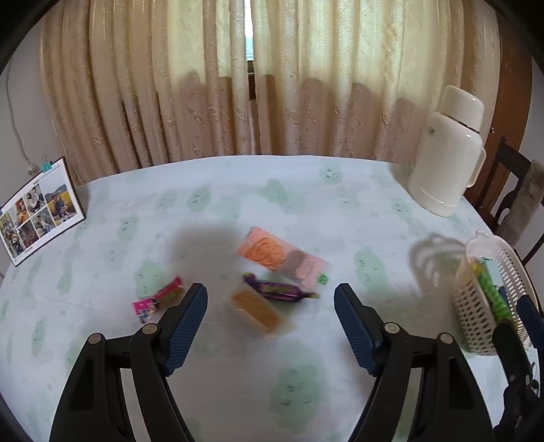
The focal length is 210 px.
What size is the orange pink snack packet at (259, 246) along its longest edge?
close to 11.5 cm
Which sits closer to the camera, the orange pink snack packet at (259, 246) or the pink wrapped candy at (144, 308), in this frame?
The pink wrapped candy is nearer the lens.
